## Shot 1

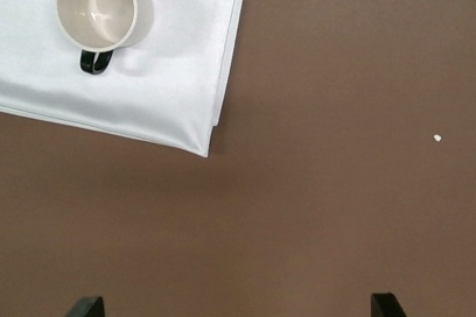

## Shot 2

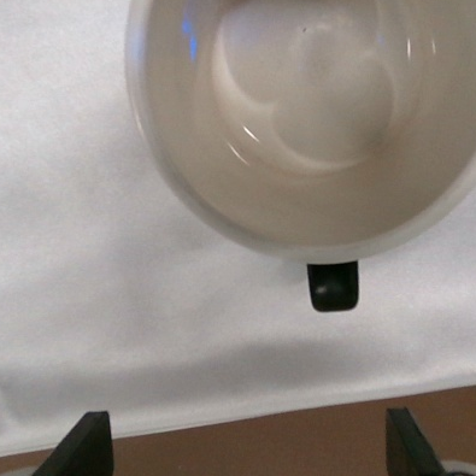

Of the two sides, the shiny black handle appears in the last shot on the right.
